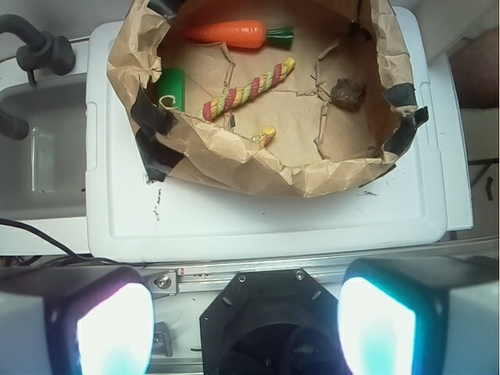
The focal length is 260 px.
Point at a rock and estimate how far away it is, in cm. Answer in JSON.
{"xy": [348, 91], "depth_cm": 27.3}
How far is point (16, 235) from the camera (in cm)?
30.3
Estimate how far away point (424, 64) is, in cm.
28.5
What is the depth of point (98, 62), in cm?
30.6
